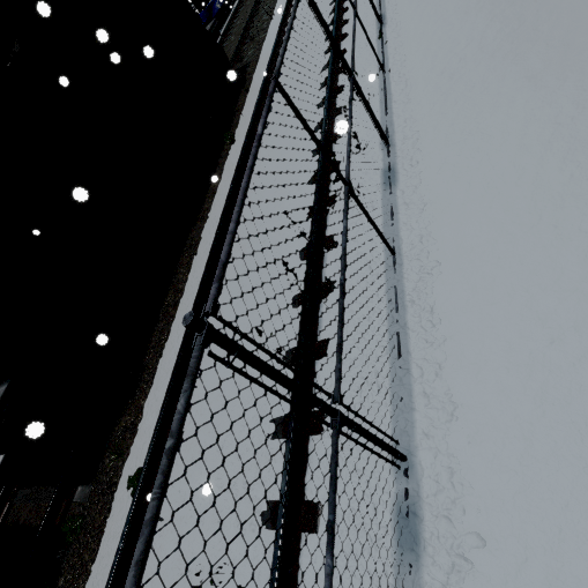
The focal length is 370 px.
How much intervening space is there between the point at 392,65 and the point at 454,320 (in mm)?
5187

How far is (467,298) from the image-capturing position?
3.23 meters

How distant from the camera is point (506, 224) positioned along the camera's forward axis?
135 inches

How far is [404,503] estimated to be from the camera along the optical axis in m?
2.51

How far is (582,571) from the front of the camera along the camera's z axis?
1.89m

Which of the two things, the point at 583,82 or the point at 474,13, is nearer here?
the point at 583,82

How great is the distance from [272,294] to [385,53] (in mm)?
5070

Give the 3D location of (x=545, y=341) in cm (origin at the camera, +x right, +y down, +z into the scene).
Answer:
(182, 35, 267)

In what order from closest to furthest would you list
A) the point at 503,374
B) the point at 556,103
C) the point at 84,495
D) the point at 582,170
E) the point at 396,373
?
1. the point at 503,374
2. the point at 396,373
3. the point at 582,170
4. the point at 556,103
5. the point at 84,495

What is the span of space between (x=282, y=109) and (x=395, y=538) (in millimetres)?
8319

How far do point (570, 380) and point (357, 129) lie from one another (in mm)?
4634

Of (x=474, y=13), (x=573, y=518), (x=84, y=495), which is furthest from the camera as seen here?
(x=474, y=13)

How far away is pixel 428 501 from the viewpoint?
2467 mm

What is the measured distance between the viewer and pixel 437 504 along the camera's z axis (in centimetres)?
244

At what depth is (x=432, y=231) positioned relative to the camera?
3.91 meters

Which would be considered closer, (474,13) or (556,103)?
(556,103)

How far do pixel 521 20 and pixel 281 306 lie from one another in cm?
525

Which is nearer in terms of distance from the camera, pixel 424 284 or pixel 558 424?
pixel 558 424

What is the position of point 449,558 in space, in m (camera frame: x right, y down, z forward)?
(0.98, 1.67, 2.21)

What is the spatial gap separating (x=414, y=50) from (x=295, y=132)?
232 cm

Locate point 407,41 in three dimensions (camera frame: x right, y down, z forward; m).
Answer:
(1.95, -4.32, 6.78)

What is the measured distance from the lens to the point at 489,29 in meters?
5.69

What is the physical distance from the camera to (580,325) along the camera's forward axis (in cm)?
262
